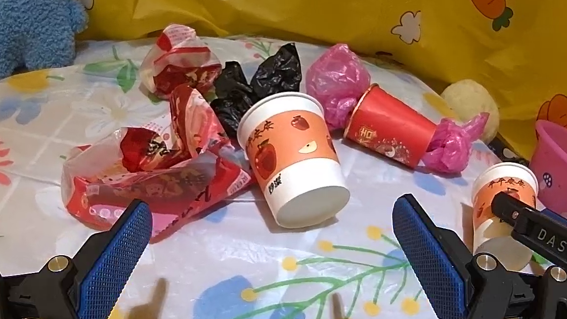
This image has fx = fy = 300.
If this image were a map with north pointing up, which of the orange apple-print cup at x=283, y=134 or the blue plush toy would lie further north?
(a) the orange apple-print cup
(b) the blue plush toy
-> b
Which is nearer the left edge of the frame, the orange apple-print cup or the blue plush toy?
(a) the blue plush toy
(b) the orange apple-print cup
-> a
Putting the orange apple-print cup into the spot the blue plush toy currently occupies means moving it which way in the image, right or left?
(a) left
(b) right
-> a
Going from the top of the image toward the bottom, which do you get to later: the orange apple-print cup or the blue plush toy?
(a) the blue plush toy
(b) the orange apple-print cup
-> b
